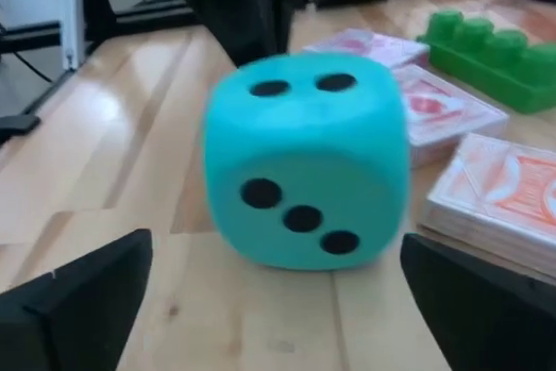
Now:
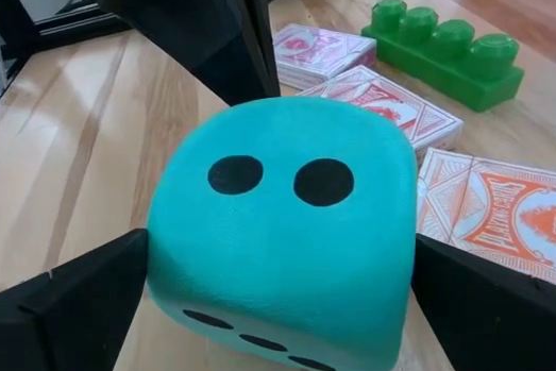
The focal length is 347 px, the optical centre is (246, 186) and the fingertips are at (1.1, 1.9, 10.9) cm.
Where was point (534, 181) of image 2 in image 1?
out of view
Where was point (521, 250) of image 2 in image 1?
[548, 218]
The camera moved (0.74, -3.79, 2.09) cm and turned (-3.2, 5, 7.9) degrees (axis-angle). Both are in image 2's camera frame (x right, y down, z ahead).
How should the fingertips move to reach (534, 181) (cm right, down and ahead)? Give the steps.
In image 1: out of view, so can't triangulate
Depth: about 16.1 cm
Right of the camera: about 13.5 cm
Down from the camera: about -0.3 cm
From the fingertips = (right, down, depth) - fingertips = (13.5, -0.3, 16.1) - (1.1, 1.9, 10.9) = (12.4, -2.2, 5.2) cm
Would the fingertips close on that exact spot? no
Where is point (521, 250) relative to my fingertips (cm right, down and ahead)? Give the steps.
In image 1: (548, 218)
Lens distortion: small
With the camera's turn undone = (548, 218) rotated by (3.2, -5, -7.9) degrees = (499, 160)
Parallax in y = 160 - 250 = -90 px
Pixels from centre = 160 - 186 = -26 px
Depth = (focal length * move down - pixels from centre * move ahead) / parallax = (347 * (-3.79) - (-26) * 2.09) / (-90) = (-1315.13 - (-54.34)) / (-90) = -1260.79 / (-90) = 14.0 cm
Right of the camera = (x - centre x) * depth / focal length = (521 - 246) * 14.0 / 347 = 11.1 cm
Down from the camera = (y - centre y) * depth / focal length = (250 - 186) * 14.0 / 347 = 2.6 cm
From the fingertips = (right, down, depth) - fingertips = (11.1, 2.6, 14.0) - (1.1, 1.9, 10.9) = (10.0, 0.7, 3.1) cm
Would the fingertips close on that exact spot? no
